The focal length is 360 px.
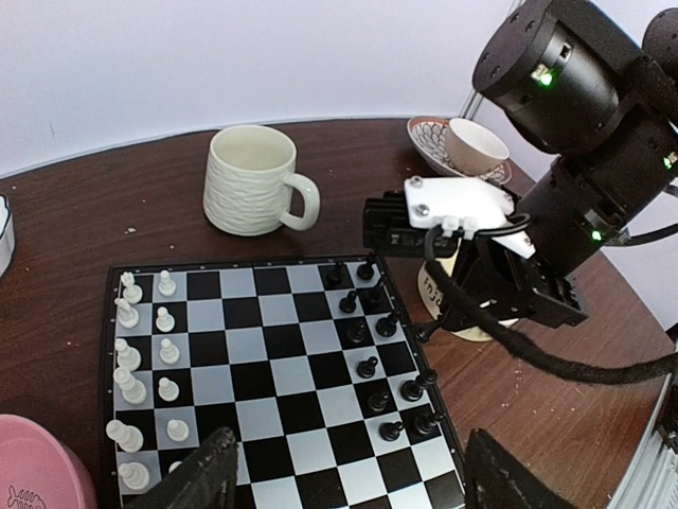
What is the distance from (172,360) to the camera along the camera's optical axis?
248mm

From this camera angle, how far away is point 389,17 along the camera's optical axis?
520 millimetres

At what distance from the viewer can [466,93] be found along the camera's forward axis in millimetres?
780

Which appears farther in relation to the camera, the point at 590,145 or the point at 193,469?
the point at 590,145

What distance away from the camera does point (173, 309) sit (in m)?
0.279

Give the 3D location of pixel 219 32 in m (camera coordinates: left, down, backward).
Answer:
(0.180, -0.324, -0.404)

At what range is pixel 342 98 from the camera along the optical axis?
2.007 ft

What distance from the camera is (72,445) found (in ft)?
0.633

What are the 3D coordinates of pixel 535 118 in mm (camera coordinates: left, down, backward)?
(-83, -65, -135)

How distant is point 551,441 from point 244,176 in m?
0.413

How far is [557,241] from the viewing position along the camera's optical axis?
0.177 m

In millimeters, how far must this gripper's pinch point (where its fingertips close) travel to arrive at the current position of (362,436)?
182

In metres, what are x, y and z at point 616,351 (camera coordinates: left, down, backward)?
(-0.401, 0.130, -0.421)

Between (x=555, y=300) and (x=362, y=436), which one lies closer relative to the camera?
(x=555, y=300)

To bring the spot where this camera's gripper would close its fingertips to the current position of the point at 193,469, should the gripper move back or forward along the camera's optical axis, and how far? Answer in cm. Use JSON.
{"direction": "back", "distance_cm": 2.5}

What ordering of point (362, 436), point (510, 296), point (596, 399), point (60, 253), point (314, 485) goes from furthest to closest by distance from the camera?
point (596, 399), point (60, 253), point (362, 436), point (314, 485), point (510, 296)

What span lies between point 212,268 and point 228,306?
0.149 ft

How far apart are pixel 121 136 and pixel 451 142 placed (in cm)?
51.9

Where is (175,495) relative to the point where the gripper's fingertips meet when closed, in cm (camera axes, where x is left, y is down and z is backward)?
(3.7, -0.5, 3.6)

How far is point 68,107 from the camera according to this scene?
13.74 inches

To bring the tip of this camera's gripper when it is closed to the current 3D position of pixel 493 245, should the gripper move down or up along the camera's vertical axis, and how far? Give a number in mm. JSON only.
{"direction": "up", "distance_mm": 65}

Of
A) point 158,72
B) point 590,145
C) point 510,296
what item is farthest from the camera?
point 158,72

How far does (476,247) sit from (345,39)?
0.479 m

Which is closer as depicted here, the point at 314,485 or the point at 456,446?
the point at 314,485

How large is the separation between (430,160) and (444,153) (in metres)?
0.086

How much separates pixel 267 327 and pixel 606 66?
295 millimetres

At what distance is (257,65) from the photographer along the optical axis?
476 mm
